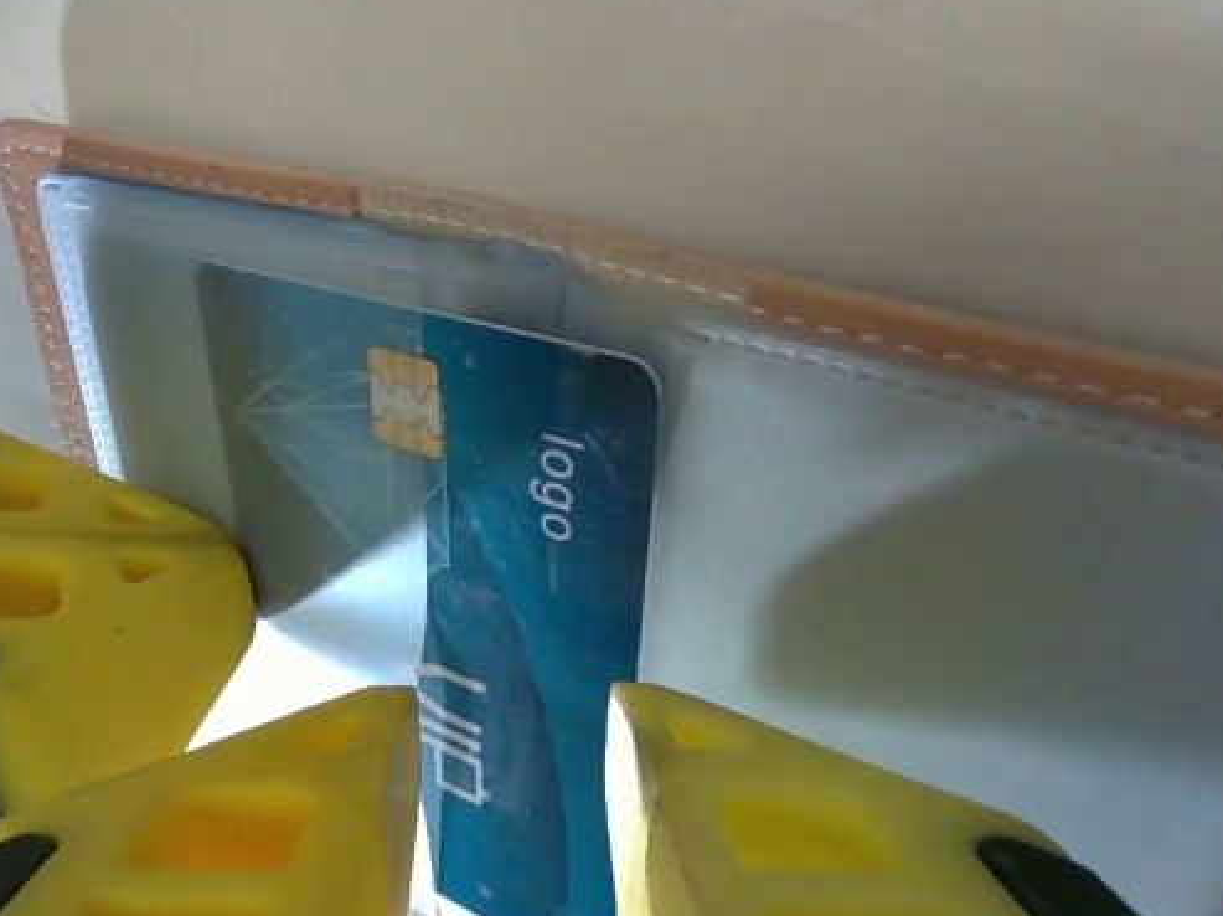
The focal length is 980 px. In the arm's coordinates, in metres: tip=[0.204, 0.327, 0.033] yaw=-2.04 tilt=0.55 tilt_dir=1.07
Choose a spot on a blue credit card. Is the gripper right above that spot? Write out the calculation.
Blue credit card: pixel (544, 485)
Where the gripper would land: (559, 679)
Gap right in the picture ≈ -0.002 m
Gap up in the picture ≈ 0.022 m
Picture right, in the arm's axes = (cos(yaw), sin(yaw)) = (cos(-2.04), sin(-2.04)) = (-0.452, -0.892)
Picture up, in the arm's axes = (-sin(yaw), cos(yaw)) = (0.892, -0.452)
Move = gap right × picture right + gap up × picture up = -0.002 × (-0.452, -0.892) + 0.022 × (0.892, -0.452) = (0.021, -0.008) m
Goal = tip + move = (0.204, 0.327) + (0.021, -0.008) = (0.225, 0.319) m
Length of the move = √(0.021² + (-0.008)²) = 0.022 m
Lined up (within 0.02 m)? 0.022 ≥ 0.02, so no
